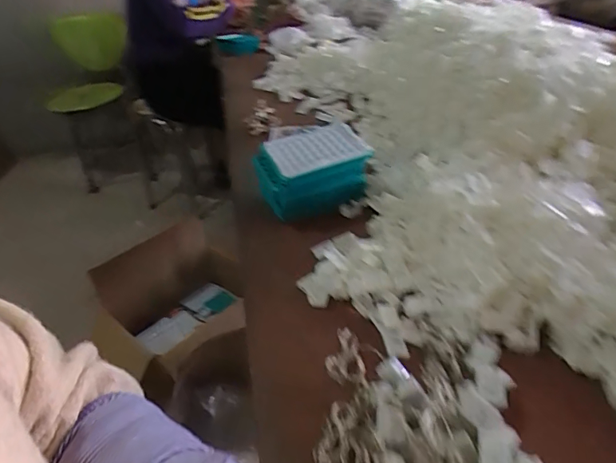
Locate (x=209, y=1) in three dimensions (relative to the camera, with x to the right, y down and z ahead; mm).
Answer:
(-401, -937, 1821)

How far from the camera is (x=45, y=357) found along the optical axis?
30.3cm

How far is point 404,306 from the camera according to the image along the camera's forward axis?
0.453 m

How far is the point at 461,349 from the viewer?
1.394ft

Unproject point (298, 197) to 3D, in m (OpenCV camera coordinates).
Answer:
(-0.013, -0.047, 0.616)

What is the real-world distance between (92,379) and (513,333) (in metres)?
0.369

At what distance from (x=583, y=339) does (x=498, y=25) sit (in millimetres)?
1097

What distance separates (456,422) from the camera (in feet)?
1.108

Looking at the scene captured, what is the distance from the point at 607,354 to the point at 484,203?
0.192 m

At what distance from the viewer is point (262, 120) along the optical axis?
939 mm

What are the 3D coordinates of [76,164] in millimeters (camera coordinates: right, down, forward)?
(-1306, -375, 2521)

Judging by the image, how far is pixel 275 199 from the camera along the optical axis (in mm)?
621

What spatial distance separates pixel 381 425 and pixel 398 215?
28.3cm

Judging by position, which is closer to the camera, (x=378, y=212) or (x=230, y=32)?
(x=378, y=212)

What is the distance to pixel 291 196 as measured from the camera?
0.608m

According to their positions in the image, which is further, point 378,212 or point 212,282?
point 212,282

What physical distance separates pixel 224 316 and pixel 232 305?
0.044 meters

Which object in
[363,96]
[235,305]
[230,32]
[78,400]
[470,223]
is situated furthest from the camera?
[230,32]

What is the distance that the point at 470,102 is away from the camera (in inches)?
28.48

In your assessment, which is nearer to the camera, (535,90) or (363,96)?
(535,90)

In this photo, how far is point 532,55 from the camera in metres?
0.789

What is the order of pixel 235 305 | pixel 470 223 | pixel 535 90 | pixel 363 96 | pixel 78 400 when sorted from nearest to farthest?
pixel 78 400, pixel 470 223, pixel 535 90, pixel 363 96, pixel 235 305

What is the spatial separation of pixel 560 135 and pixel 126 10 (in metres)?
1.981
